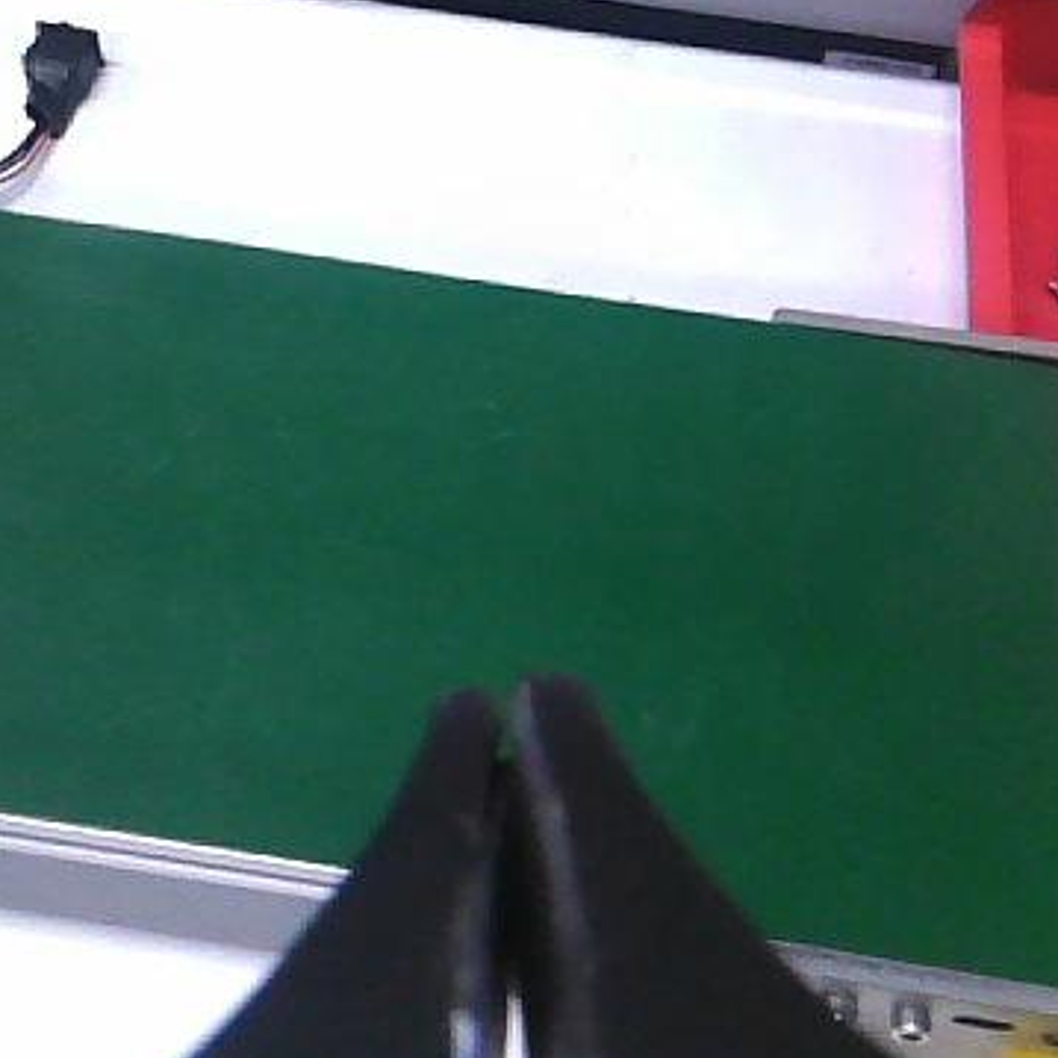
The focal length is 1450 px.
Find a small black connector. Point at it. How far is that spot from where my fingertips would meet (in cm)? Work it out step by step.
Where the fingertips would meet: at (535, 800), depth: about 11.7 cm
Small black connector: at (66, 60), depth: about 48.1 cm
Ahead = object depth - fingertip depth = 48.1 - 11.7 = 36.4 cm
Right of the fingertips: about -14.5 cm
Down from the fingertips: about -14.5 cm
Straight-line distance = sqrt(ahead^2 + right^2 + down^2) = sqrt(36.4^2 + (-14.5)^2 + (-14.5)^2) = 41.8 cm
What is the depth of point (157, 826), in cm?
28.2
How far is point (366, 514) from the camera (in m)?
0.323
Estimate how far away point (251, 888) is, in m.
0.285
